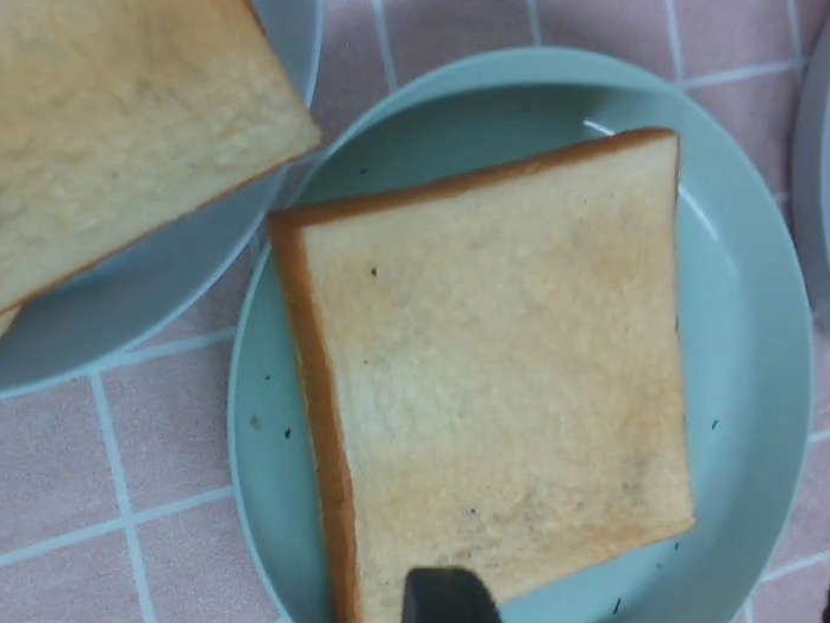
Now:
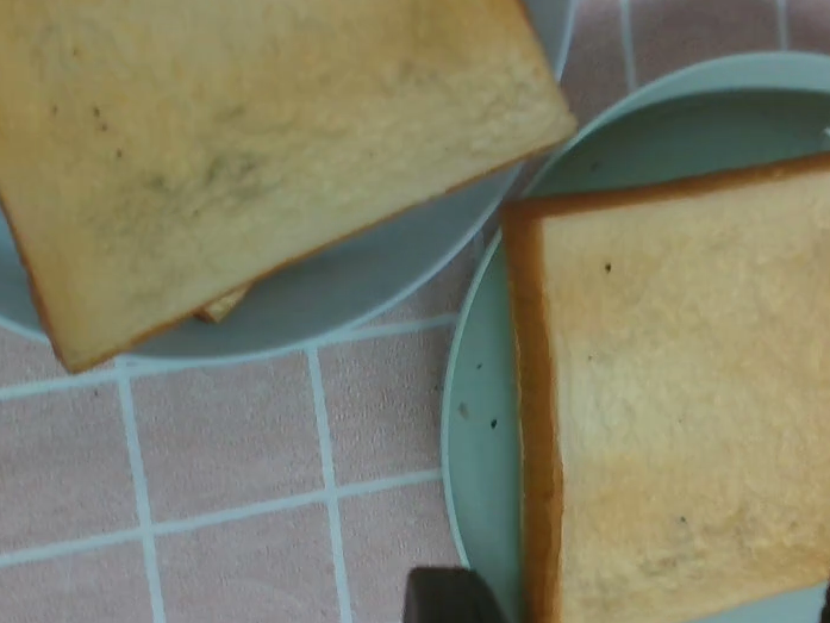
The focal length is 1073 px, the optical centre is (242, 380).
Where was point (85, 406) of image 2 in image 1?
out of view
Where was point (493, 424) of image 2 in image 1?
[287, 434]
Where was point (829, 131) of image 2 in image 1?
[586, 122]
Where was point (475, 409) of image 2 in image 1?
[268, 420]
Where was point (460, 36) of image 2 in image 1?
[195, 51]
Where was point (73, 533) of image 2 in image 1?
out of view
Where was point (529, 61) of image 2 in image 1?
[267, 73]
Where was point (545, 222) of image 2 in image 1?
[306, 231]
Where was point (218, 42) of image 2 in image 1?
out of view
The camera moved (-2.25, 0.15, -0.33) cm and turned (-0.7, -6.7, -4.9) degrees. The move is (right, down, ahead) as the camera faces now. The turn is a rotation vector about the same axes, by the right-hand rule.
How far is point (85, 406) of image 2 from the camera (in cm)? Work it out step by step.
Match in image 1: out of view, so can't triangulate
Depth: about 25.5 cm
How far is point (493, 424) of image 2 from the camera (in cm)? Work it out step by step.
Match in image 1: (287, 434)
Lens distortion: small
With the camera's turn undone = (287, 434) rotated by (0.7, 6.7, 4.9) degrees = (409, 431)
Shift in x = 409 - 493 = -84 px
Pixels from centre = 409 - 242 = 167 px
Depth = (focal length * move right - pixels from centre * move ahead) / shift = (1073 * (-2.25) - 167 * (-0.33)) / (-84) = (-2414.25 - (-55.11)) / (-84) = -2359.14 / (-84) = 28.1 cm
